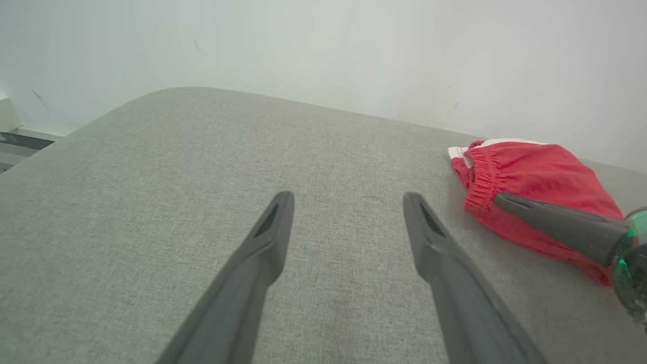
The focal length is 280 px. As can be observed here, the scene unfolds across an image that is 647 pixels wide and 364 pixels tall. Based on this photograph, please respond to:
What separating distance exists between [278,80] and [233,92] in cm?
18.8

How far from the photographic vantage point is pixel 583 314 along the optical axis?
0.624 ft

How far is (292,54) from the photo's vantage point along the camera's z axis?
1.926 feet

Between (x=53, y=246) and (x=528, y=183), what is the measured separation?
0.38m

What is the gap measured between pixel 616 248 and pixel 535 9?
1.816 feet

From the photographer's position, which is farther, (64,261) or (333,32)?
(333,32)

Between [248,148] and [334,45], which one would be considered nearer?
[248,148]

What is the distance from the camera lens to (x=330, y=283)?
19.2 cm

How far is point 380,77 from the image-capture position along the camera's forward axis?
0.59 metres

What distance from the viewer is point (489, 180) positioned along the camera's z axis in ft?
0.76

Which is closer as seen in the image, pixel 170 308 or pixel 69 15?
pixel 170 308

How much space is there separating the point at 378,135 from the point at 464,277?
32.8cm

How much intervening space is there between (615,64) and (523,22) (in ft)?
0.76

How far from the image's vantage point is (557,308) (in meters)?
0.19

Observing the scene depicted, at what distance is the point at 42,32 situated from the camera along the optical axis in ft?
2.00

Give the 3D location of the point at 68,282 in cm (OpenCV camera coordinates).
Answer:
(-16.6, 6.6, 17.8)

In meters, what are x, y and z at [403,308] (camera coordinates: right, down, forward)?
(0.055, 0.087, 0.183)

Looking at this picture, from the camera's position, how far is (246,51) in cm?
59.4

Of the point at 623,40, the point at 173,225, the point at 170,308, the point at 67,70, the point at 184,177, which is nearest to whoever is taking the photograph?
the point at 170,308

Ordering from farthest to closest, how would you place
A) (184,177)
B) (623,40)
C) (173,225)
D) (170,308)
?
1. (623,40)
2. (184,177)
3. (173,225)
4. (170,308)

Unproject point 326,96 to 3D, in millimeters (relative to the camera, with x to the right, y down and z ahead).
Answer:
(8, -193, 627)

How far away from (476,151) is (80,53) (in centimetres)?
83.0

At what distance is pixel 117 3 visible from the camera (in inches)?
22.28
